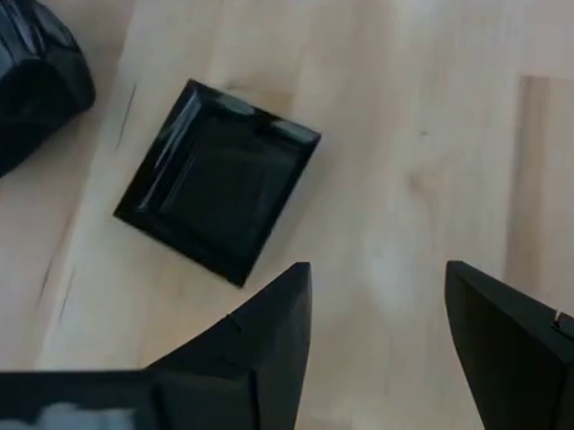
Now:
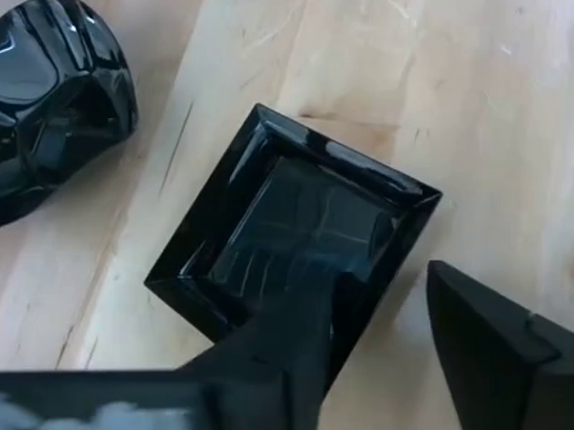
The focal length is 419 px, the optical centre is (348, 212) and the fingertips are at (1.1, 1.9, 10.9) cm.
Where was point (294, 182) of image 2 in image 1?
[222, 136]
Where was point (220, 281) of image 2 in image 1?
[170, 211]
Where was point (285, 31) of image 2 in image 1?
[210, 21]
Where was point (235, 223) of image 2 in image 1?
[179, 170]
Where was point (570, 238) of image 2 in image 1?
[409, 162]
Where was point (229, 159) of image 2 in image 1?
[170, 123]
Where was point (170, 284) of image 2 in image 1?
[135, 212]
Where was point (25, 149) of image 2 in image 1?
out of view
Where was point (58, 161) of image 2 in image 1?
[23, 133]
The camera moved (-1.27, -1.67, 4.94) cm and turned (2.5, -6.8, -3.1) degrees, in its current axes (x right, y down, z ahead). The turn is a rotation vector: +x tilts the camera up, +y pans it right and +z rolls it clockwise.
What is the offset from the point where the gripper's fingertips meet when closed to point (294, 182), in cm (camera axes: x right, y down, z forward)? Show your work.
In image 1: (222, 136)
Lens distortion: small
Corrected for the turn = (222, 136) rotated by (-2.5, 6.8, 3.1) degrees = (279, 151)
Parallax in y = 151 − 182 = -31 px
Pixels from centre = 151 − 212 = -61 px
Depth = (focal length × move down − pixels from centre × move ahead) / parallax = (419 × (-1.67) − (-61) × 4.94) / (-31) = (-699.73 − (-301.34)) / (-31) = -398.39 / (-31) = 12.9 cm
Right of the camera = (x − centre x) × depth / focal length = (294 − 348) × 12.9 / 419 = -1.7 cm
Down from the camera = (y − centre y) × depth / focal length = (182 − 212) × 12.9 / 419 = -0.9 cm
Offset = (right, down, depth) − fingertips = (-1.7, -0.9, 12.9) − (1.1, 1.9, 10.9) = (-2.8, -2.8, 2.0) cm
Between the fingers? no
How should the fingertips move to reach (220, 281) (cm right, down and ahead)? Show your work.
In image 1: (170, 211)
Lens distortion: small
Corrected for the turn = (170, 211) rotated by (-2.5, 6.8, 3.1) degrees = (226, 221)
Parallax in y = 221 − 281 = -60 px
Pixels from centre = 221 − 212 = 9 px
Depth = (focal length × move down − pixels from centre × move ahead) / parallax = (419 × (-1.67) − 9 × 4.94) / (-60) = (-699.73 − 44.46) / (-60) = -744.19 / (-60) = 12.4 cm
Right of the camera = (x − centre x) × depth / focal length = (220 − 348) × 12.4 / 419 = -3.8 cm
Down from the camera = (y − centre y) × depth / focal length = (281 − 212) × 12.4 / 419 = 2.0 cm
Offset = (right, down, depth) − fingertips = (-3.8, 2.0, 12.4) − (1.1, 1.9, 10.9) = (-4.9, 0.1, 1.5) cm
Between the fingers? maybe
